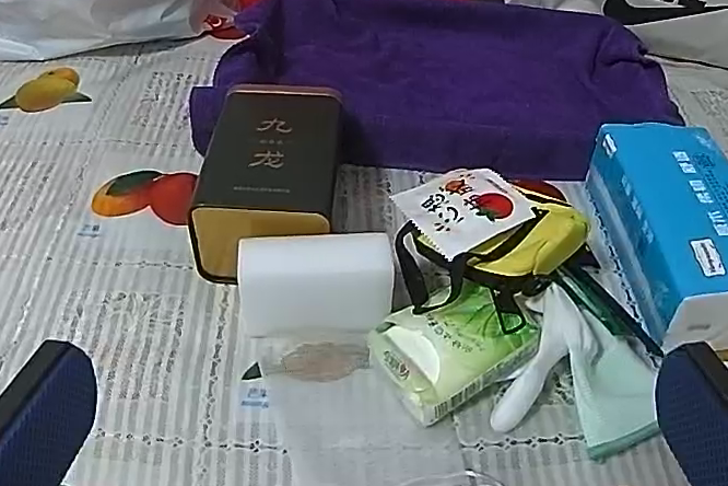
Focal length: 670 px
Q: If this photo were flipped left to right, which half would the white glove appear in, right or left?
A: left
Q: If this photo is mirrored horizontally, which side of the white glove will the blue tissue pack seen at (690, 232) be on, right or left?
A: left
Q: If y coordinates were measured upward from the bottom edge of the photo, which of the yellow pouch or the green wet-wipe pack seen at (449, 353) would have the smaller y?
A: the green wet-wipe pack
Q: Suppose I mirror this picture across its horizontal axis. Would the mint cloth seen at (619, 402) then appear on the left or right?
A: right
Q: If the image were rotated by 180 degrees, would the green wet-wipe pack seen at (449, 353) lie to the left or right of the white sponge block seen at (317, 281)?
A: left
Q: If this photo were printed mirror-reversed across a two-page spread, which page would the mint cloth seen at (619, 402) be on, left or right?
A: left
